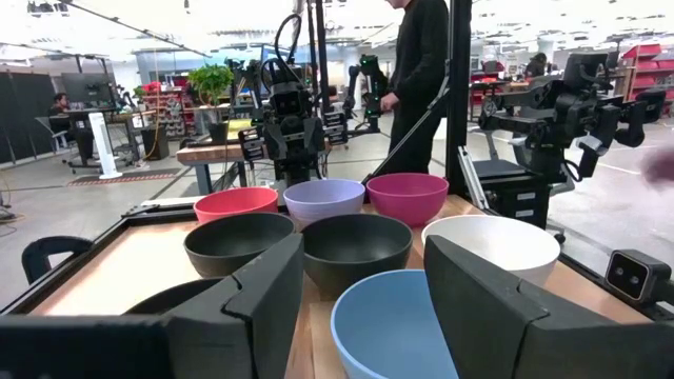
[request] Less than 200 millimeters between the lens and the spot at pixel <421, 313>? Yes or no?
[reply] no
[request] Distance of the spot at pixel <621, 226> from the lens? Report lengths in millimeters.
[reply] Roughly 2643 millimeters.
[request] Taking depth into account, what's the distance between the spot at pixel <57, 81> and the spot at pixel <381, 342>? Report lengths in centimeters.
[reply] The distance is about 672.1 centimeters.
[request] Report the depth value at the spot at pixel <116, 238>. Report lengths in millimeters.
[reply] It's 673 millimeters away.
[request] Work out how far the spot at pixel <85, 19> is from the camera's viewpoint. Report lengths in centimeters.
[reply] Roughly 474.2 centimeters from the viewpoint.
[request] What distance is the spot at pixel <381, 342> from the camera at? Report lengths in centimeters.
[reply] Roughly 32.0 centimeters.
